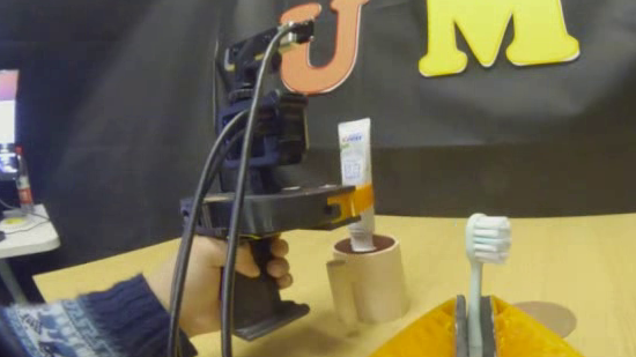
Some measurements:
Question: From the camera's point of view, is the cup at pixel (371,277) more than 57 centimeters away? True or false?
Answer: False.

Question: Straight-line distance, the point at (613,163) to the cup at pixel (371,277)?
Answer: ~56 centimeters.

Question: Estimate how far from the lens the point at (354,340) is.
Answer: ~37 centimeters.

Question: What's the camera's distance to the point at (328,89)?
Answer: ~98 centimeters.

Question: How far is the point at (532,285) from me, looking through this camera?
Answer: ~40 centimeters.

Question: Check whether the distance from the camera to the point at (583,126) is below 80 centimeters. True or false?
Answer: True.

